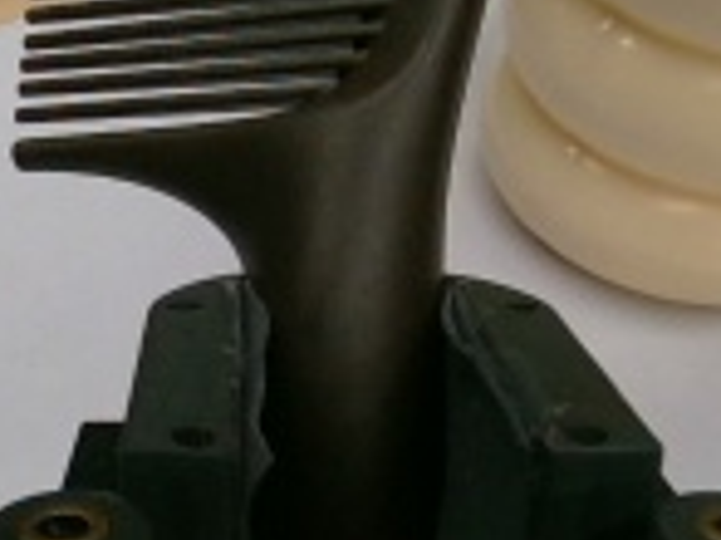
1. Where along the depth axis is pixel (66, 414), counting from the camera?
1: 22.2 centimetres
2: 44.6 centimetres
1
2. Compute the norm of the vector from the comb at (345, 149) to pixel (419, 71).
1.0 centimetres
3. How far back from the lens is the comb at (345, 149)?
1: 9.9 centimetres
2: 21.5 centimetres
1
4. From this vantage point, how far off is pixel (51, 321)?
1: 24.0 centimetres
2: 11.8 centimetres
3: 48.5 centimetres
1
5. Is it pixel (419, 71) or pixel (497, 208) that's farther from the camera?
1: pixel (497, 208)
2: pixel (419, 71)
1
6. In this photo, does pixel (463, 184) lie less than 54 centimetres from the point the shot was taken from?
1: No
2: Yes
2
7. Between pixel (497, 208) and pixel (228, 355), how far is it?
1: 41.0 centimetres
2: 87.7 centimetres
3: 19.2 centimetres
3
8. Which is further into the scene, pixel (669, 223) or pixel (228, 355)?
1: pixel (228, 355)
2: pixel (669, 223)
2
